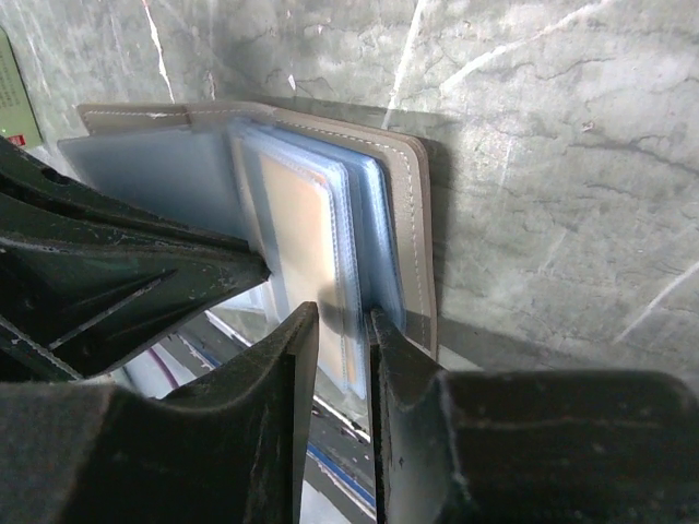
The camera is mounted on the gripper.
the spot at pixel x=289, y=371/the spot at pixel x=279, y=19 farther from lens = the spot at pixel x=279, y=19
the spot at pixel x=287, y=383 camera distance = 85 mm
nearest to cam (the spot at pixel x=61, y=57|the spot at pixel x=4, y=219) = the spot at pixel x=4, y=219
